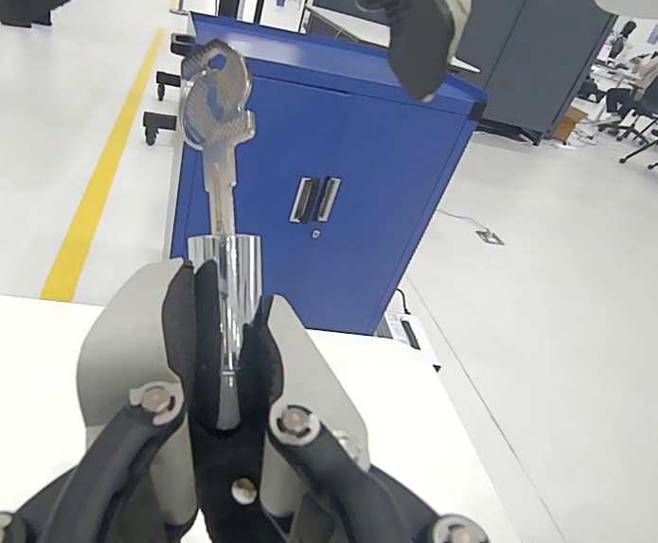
Roughly how much farther back than the point at (391, 438) is the point at (132, 152)? (Unit: metres) Leave out the unit.
1.84
Roughly how much farther back than the lock at pixel (239, 265) is the point at (128, 161)? (Unit: metres) Leave out the unit.
2.08
Roughly how much farther back than the key at pixel (215, 113) is the point at (553, 220)? (Unit: metres) Leave out the unit.
2.97
Roughly how much farther back than the point at (44, 211) is the point at (588, 166)? (Unit: metres) Leave out the unit.
2.82
How far is the point at (26, 541) from where the picture was taken? (Unit: metres) Leave out the unit.
0.06
